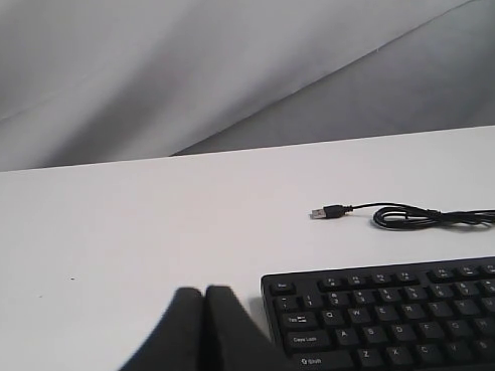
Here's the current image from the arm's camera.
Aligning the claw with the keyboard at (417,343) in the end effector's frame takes 149 mm right and 135 mm down.
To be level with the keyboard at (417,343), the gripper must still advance 190 mm.
